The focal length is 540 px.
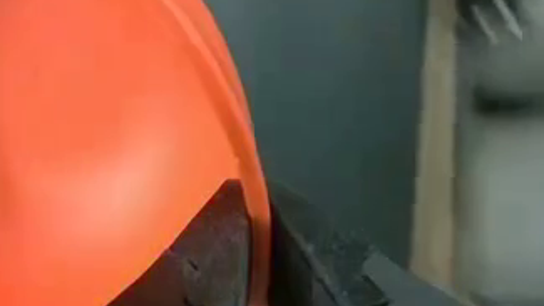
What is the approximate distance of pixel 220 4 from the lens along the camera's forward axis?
0.310 m

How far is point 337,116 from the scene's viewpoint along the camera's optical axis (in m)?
0.333

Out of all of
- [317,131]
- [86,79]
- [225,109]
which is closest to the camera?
[225,109]

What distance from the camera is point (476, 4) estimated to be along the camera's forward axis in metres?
0.355

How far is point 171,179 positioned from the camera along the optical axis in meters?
0.128

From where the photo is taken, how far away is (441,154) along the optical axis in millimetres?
353

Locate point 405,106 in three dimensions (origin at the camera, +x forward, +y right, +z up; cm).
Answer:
(34.5, 8.1, 3.0)

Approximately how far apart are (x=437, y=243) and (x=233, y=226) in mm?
296

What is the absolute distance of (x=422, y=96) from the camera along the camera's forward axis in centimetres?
34.8

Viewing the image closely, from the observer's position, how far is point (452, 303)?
0.065m

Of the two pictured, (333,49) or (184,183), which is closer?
(184,183)

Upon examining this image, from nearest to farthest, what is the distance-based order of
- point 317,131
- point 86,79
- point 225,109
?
point 225,109
point 86,79
point 317,131

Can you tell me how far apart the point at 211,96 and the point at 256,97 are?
239mm

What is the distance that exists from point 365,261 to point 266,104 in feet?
0.825

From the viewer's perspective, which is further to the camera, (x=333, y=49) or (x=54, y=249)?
(x=333, y=49)

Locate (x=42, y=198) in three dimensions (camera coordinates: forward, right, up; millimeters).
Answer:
(140, -61, -12)

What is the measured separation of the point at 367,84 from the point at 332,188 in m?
0.067

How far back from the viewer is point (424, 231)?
35.2 cm

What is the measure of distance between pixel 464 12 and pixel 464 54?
2.7cm

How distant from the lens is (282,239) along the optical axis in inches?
3.35

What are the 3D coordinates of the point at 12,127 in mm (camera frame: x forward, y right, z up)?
(134, -68, 6)

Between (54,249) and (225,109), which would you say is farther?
(54,249)

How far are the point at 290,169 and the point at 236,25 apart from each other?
91mm
